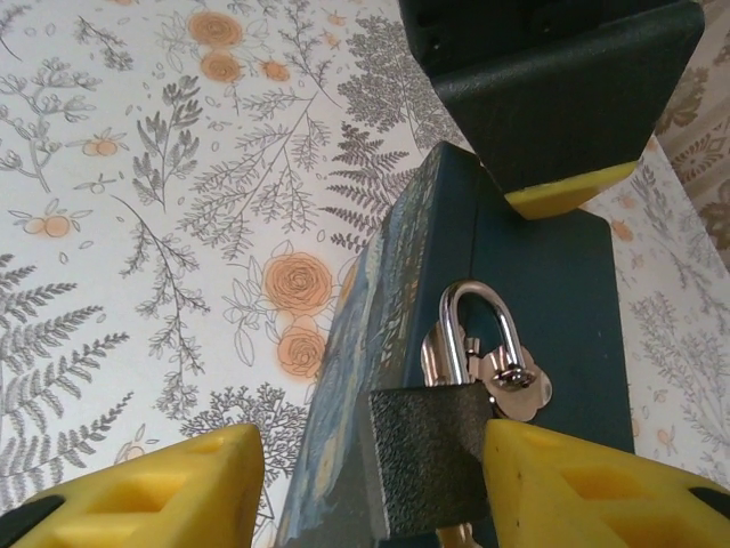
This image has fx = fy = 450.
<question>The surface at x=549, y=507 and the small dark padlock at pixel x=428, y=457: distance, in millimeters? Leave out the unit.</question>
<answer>33</answer>
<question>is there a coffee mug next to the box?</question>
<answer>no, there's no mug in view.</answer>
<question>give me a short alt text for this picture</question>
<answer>a robot gripper reaches toward a dark padlocked box on a white cloth with a floral print.</answer>
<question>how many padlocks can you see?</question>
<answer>just one</answer>
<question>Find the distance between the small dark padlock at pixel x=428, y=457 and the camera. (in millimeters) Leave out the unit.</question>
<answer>91</answer>
